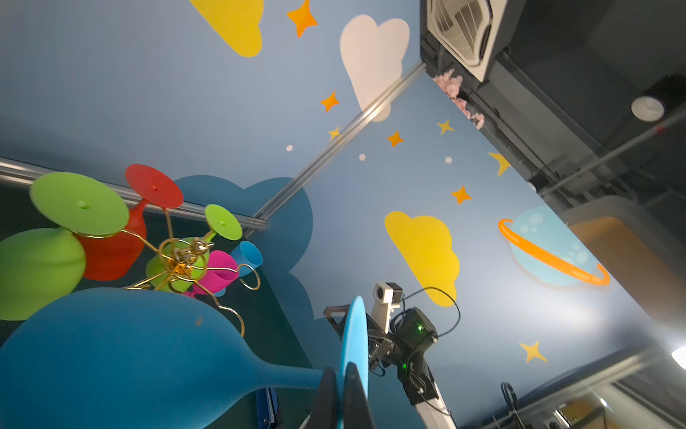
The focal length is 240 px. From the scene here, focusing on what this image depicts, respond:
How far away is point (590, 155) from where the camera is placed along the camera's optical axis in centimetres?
228.3

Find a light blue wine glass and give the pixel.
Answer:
(111, 353)

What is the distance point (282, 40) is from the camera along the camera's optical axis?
531 mm

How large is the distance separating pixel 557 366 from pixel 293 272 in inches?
35.54

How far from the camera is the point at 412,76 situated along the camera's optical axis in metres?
0.86

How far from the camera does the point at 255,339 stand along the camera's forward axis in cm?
75.5

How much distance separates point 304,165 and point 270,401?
2.448ft

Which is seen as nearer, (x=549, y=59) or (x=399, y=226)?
(x=399, y=226)

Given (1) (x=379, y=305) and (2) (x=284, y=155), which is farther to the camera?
(2) (x=284, y=155)

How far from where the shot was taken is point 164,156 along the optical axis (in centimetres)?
59.6

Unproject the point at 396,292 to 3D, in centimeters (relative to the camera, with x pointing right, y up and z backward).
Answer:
(11.3, -9.7, -46.3)

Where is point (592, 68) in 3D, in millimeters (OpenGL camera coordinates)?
(2368, 1476, -2251)

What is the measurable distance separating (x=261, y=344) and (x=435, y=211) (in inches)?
27.64

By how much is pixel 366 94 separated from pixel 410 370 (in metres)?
0.79

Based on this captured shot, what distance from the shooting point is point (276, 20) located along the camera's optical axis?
1.628ft

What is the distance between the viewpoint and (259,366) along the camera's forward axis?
0.382ft

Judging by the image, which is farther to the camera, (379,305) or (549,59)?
(549,59)

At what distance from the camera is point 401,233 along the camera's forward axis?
2.830 ft
